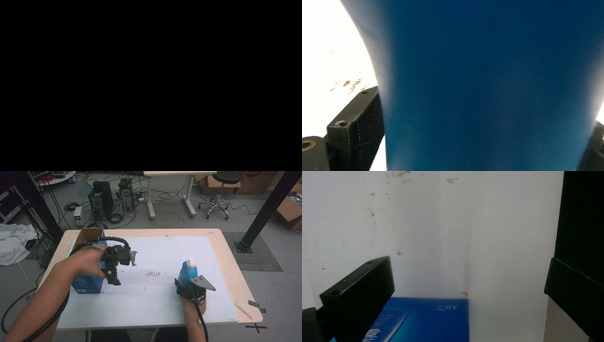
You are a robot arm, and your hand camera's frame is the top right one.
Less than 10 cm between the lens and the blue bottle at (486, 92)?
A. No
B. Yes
B
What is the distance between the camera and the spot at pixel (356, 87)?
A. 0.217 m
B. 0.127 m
A
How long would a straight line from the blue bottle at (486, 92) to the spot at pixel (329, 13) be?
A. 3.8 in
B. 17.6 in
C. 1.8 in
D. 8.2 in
B
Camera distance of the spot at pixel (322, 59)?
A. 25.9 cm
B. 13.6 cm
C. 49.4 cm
A
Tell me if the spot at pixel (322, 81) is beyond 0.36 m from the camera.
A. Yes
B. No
B
